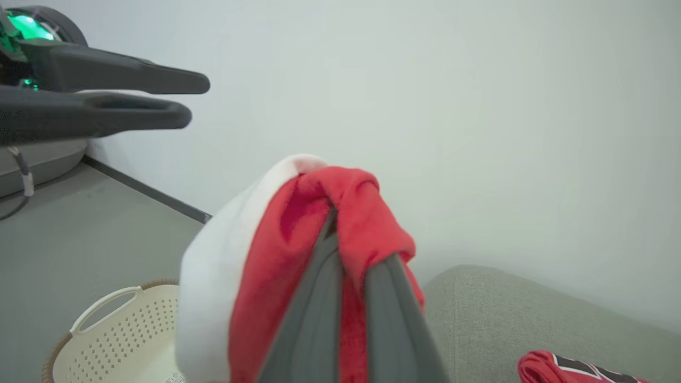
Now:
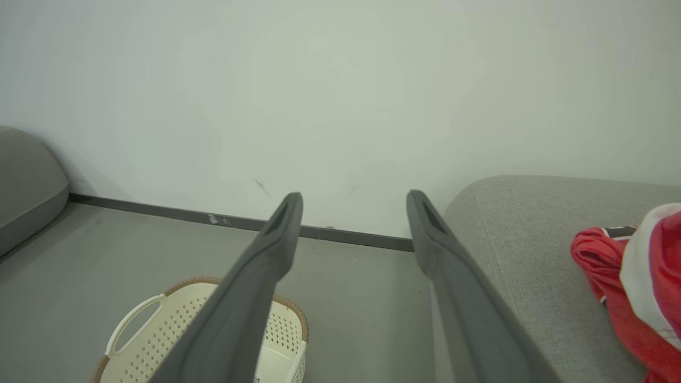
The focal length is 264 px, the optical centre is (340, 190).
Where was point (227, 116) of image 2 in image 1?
[251, 134]
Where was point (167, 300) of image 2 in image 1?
[141, 294]
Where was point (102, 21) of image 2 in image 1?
[167, 20]
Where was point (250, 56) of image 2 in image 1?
[288, 91]
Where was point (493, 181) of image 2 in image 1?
[475, 272]
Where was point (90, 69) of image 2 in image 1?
[142, 55]
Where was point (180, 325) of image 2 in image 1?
[145, 320]
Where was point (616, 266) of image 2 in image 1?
out of view
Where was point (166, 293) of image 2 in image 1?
[143, 287]
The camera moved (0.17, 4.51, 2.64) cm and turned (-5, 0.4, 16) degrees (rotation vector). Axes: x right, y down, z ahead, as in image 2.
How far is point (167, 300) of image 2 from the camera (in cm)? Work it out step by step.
Match in image 1: (141, 294)
Lens distortion: small
Corrected for the turn = (141, 294) rotated by (5, -0.4, -16) degrees = (178, 318)
Parallax in y = 318 - 300 = 18 px
Pixels from centre = 318 - 190 = 128 px
Depth = (focal length · move down - pixels from centre · move ahead) / parallax = (264 · 4.51 - 128 · 2.64) / 18 = (1190.64 - 337.92) / 18 = 852.72 / 18 = 47.4 cm
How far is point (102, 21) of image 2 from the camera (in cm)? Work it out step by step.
Match in image 1: (167, 20)
Lens distortion: too large to triangulate
Depth by eye ≈ 54.7 cm
